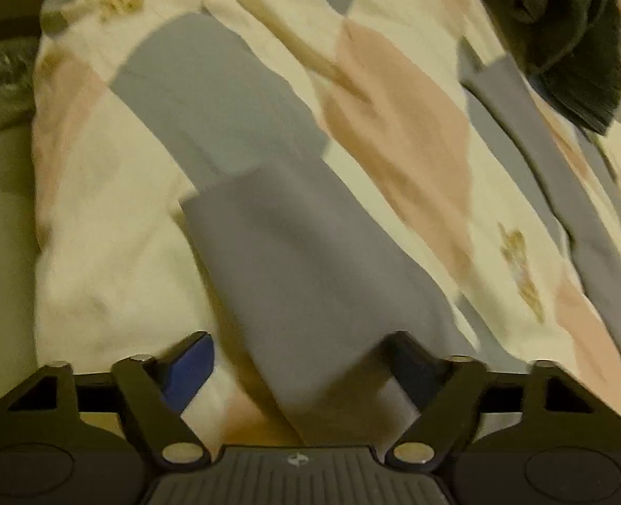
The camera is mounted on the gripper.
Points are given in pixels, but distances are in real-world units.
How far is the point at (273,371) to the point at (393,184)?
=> 0.137 metres
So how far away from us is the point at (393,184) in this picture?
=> 0.227 metres
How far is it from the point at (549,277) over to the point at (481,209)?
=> 0.085 metres
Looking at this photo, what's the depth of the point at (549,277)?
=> 0.262 metres
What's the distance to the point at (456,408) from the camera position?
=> 0.074 metres
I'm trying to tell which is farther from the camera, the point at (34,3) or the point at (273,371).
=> the point at (34,3)
